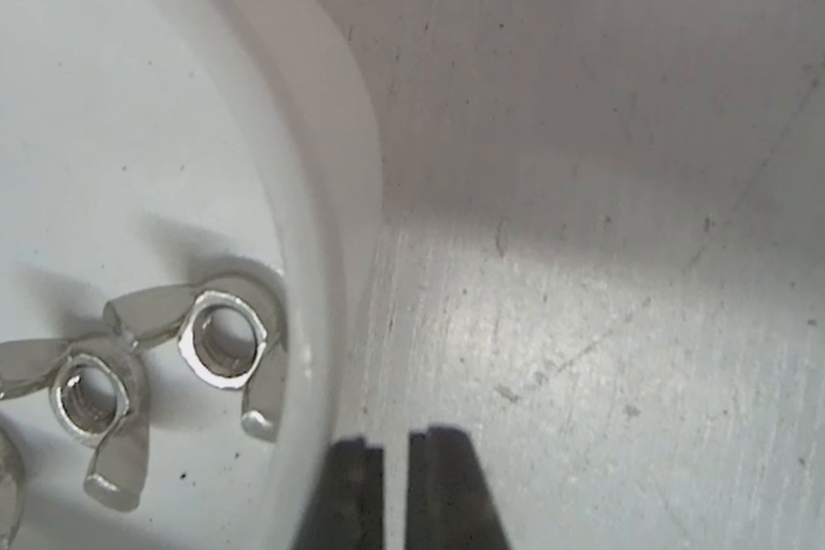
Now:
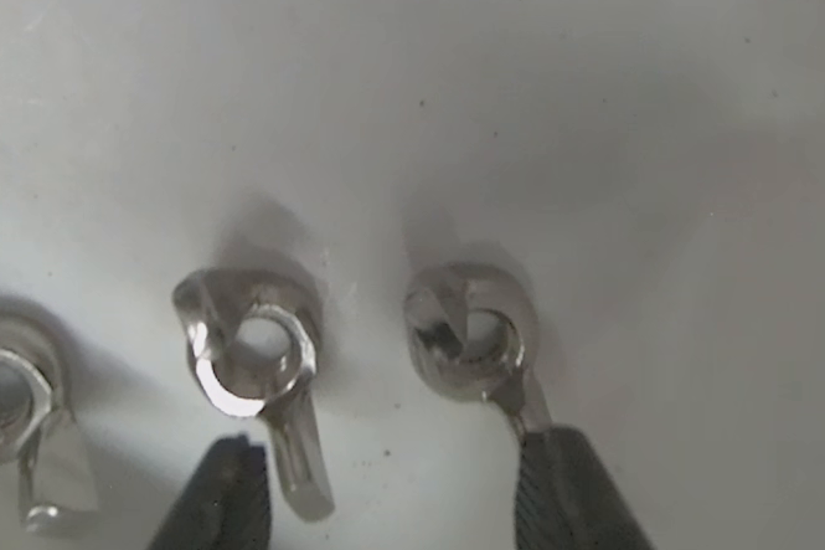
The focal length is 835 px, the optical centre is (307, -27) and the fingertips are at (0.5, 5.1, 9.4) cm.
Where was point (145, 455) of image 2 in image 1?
[62, 493]
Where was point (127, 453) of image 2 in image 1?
[49, 494]
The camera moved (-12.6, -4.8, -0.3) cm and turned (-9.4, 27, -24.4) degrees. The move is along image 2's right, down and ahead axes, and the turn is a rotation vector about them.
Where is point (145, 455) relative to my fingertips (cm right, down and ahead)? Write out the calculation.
Match in image 1: (62, 493)
Lens distortion: small
Without the rotation = (62, 493) rotated by (9.4, -27, 24.4) degrees = (-673, 194)
Parallax in x = -673 - 145 = -818 px
Pixels from centre = -673 - 307 = -980 px
Depth = (focal length × move right - pixels from centre × move ahead) / parallax = (835 × (-12.6) - (-980) × (-0.3)) / (-818) = (-10521 - 294) / (-818) = -10815 / (-818) = 13.2 cm
Right of the camera ≈ -2.6 cm
Down from the camera ≈ 7.1 cm
From the fingertips = (right, down, depth) - fingertips = (-2.6, 7.1, 13.2) - (0.5, 5.1, 9.4) = (-3.1, 2.0, 3.8) cm
Would the fingertips close on that exact spot? no
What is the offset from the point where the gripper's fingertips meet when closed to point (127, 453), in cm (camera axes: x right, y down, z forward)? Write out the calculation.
Match in image 1: (49, 494)
Lens distortion: small
Without the rotation = (49, 494) rotated by (9.4, -27, 24.4) degrees = (-696, 191)
Parallax in x = -696 - 127 = -823 px
Pixels from centre = -696 - 307 = -1003 px
Depth = (focal length × move right - pixels from centre × move ahead) / parallax = (835 × (-12.6) - (-1003) × (-0.3)) / (-823) = (-10521 - 300.9) / (-823) = -10821.9 / (-823) = 13.1 cm
Right of the camera ≈ -2.9 cm
Down from the camera ≈ 7.0 cm
From the fingertips = (right, down, depth) - fingertips = (-2.9, 7.0, 13.1) - (0.5, 5.1, 9.4) = (-3.4, 1.9, 3.7) cm
Would the fingertips close on that exact spot? no
